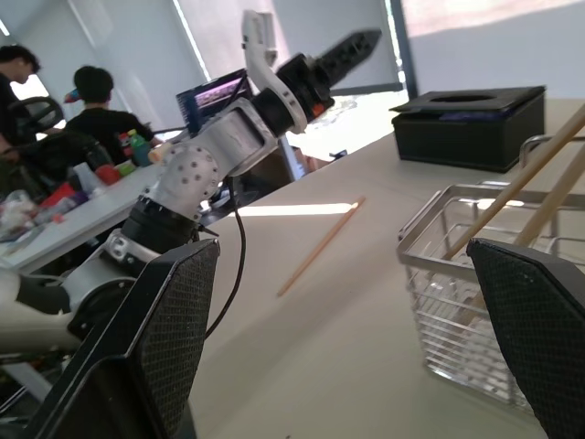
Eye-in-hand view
> From where this photo was taken, how far away is the spot at pixel (524, 391)?
A: 6.3 in
B: 1.5 in
C: 12.7 in
D: 3.1 in
D: 3.1 in
> From where this photo was taken, how far away is the spot at pixel (404, 399)?
A: 3.4 in
B: 6.2 in
C: 11.3 in
C: 11.3 in
> From where this photo was taken, how far away is the spot at pixel (356, 34)?
A: 26.2 in
B: 13.4 in
B: 13.4 in
> From where this photo was taken, how far away is the spot at pixel (378, 404)?
A: 2.4 in
B: 11.4 in
C: 4.1 in
D: 6.8 in
B: 11.4 in
> From where this photo was taken, how far away is the spot at pixel (406, 23)?
A: 68.2 in
B: 39.6 in
B: 39.6 in
> From where this photo was taken, how far away is the spot at pixel (545, 315)?
A: 7.9 in
B: 5.6 in
C: 4.0 in
D: 2.8 in
D: 2.8 in
> Distance, the spot at pixel (524, 391) to the spot at pixel (545, 315) in inches?
0.8 in
> What's the depth of the spot at pixel (98, 335) in this frame?
A: 3.9 in
B: 2.4 in
C: 1.5 in
B: 2.4 in
